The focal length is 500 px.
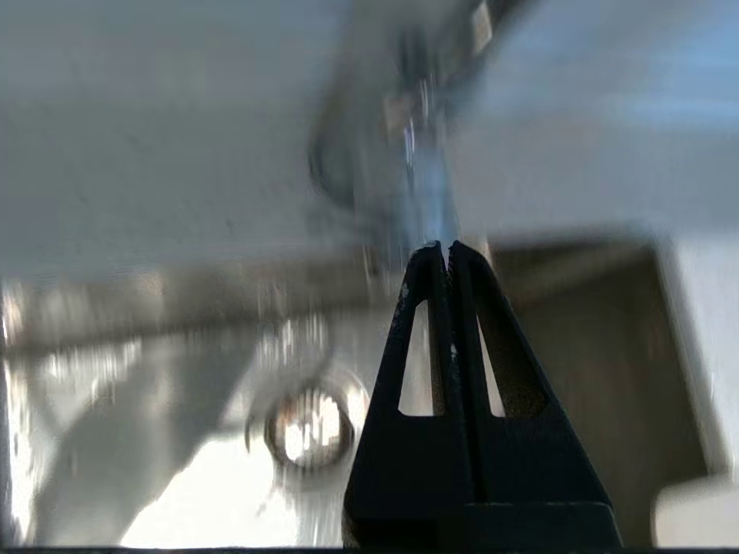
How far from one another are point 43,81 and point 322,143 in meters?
0.135

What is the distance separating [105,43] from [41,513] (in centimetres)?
35.4

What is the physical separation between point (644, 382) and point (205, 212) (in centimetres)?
35.1

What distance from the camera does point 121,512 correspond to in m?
0.412

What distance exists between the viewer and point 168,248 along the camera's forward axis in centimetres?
24.7

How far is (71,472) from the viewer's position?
0.411m

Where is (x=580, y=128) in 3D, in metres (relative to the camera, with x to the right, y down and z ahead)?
(0.158, -0.111, 0.365)

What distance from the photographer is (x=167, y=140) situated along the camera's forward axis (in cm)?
26.0

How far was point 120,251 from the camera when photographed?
23.9cm

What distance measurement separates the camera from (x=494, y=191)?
1.061ft

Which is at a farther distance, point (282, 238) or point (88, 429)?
point (88, 429)

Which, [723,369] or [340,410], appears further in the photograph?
[340,410]

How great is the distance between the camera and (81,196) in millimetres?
239

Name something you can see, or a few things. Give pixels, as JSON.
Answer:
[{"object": "blurred faucet stem", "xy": [424, 178]}]

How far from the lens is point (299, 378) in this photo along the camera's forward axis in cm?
48.3

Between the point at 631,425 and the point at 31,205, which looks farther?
the point at 631,425

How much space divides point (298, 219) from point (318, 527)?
0.320 m

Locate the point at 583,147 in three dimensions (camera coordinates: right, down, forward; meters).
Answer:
(0.158, -0.096, 0.362)
